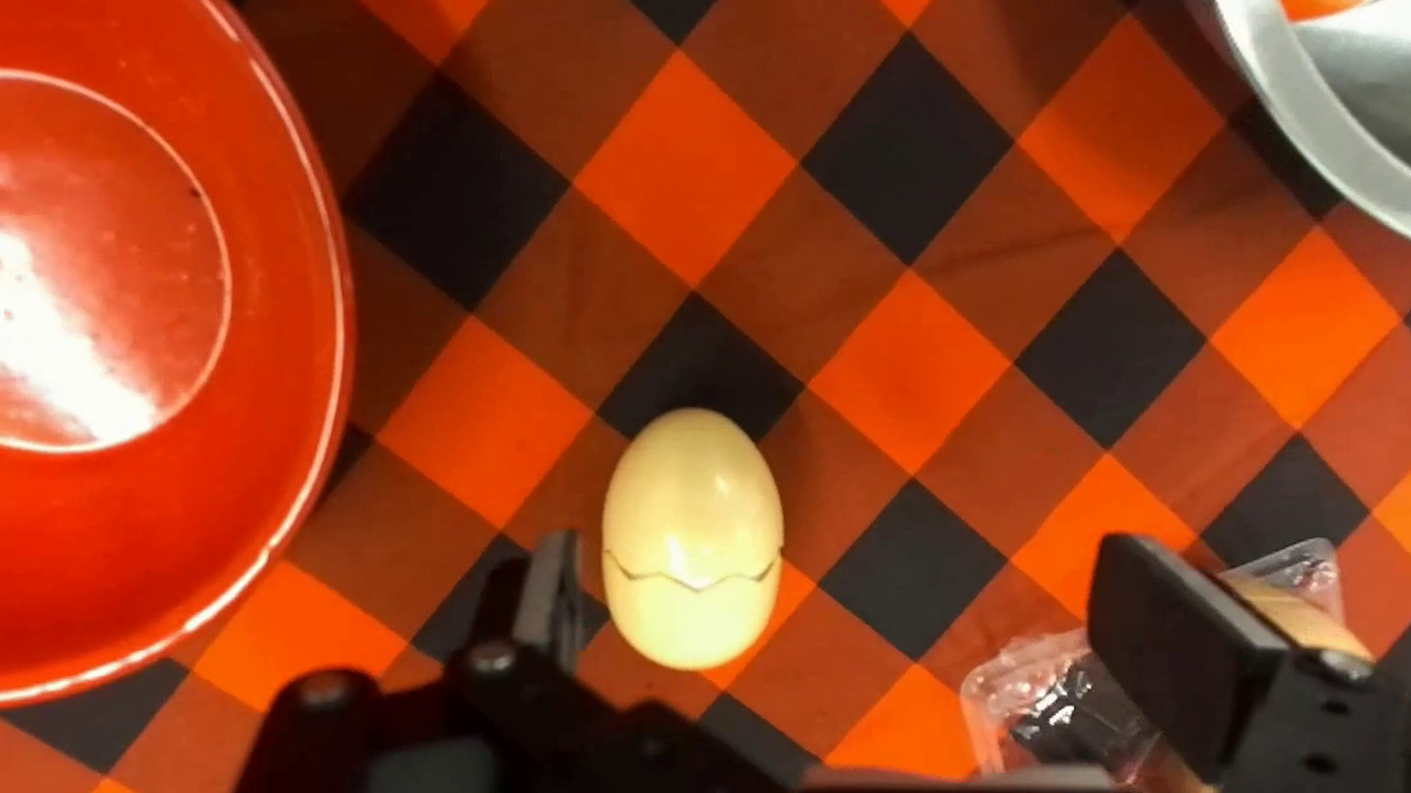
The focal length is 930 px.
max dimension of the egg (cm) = 6.0
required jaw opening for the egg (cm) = 4.1
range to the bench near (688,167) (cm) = 22.5
